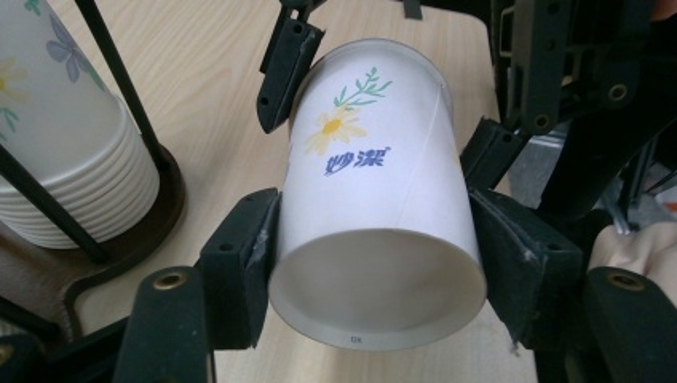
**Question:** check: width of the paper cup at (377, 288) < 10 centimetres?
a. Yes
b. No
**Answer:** a.

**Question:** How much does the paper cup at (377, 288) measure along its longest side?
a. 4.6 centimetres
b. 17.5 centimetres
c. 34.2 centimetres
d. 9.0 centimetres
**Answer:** d.

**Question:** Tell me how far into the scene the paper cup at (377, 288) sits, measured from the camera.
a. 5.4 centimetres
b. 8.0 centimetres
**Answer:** b.

